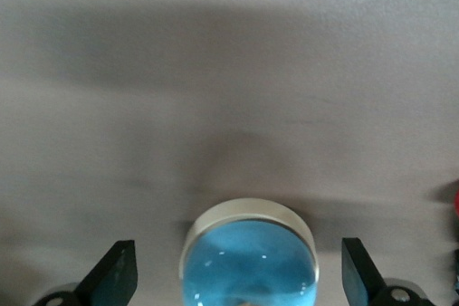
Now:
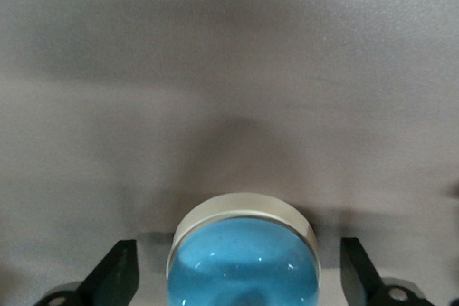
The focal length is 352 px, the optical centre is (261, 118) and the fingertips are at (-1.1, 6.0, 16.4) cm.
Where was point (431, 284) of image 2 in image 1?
[418, 280]
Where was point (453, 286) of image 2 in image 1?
[438, 282]
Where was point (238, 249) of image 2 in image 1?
[245, 248]
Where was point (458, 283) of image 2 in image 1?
[442, 280]
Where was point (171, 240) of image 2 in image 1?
[183, 238]
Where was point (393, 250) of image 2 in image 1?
[382, 249]
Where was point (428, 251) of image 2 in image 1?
[414, 250]
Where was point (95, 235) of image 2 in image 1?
[109, 225]
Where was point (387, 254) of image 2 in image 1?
[378, 253]
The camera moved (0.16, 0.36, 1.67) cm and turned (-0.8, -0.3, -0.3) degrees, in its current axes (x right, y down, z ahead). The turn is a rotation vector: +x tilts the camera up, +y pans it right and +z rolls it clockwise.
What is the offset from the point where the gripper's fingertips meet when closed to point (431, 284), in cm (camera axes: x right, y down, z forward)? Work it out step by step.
Same point in image 1: (418, 280)
Lens distortion: small
Without the rotation = (418, 280) rotated by (0.8, 0.3, 0.3) degrees = (418, 275)
Disparity in x = 418 - 431 = -13 px
Pixels from centre = 418 - 261 = 157 px
Depth = (focal length * move right - pixels from centre * move ahead) / disparity = (352 * 0.16 - 157 * 1.67) / (-13) = (56.32 - 262.19) / (-13) = -205.87 / (-13) = 15.8 cm
Right of the camera ~ 7.7 cm
Down from the camera ~ 7.6 cm
Offset = (right, down, depth) - fingertips = (7.7, 7.6, 15.8) - (-1.1, 6.0, 16.4) = (8.8, 1.6, -0.6) cm
Between the fingers? no
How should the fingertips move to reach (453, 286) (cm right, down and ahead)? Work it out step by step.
Same point in image 1: (438, 282)
Lens distortion: small
Without the rotation = (438, 282) rotated by (0.8, 0.3, 0.3) degrees = (438, 277)
Disparity in x = 438 - 453 = -15 px
Pixels from centre = 438 - 261 = 177 px
Depth = (focal length * move right - pixels from centre * move ahead) / disparity = (352 * 0.16 - 177 * 1.67) / (-15) = (56.32 - 295.59) / (-15) = -239.27 / (-15) = 16.0 cm
Right of the camera ~ 8.8 cm
Down from the camera ~ 7.8 cm
Offset = (right, down, depth) - fingertips = (8.8, 7.8, 16.0) - (-1.1, 6.0, 16.4) = (9.9, 1.8, -0.4) cm
Between the fingers? no
